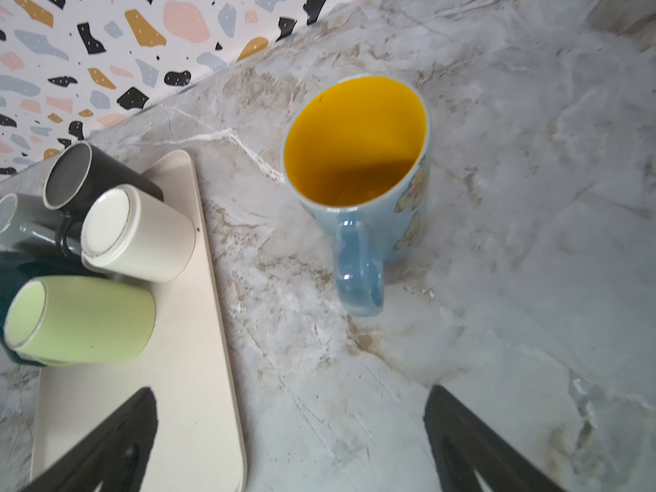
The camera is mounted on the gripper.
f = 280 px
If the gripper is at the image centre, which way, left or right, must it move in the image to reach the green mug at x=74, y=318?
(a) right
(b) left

(b)

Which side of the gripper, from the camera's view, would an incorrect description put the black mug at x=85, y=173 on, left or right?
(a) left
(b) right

(b)

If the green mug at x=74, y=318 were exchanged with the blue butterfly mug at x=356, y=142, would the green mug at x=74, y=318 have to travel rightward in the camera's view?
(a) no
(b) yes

(b)

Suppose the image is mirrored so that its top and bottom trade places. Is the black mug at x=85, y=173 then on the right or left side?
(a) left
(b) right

(a)

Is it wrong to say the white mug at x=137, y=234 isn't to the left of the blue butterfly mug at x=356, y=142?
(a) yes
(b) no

(a)

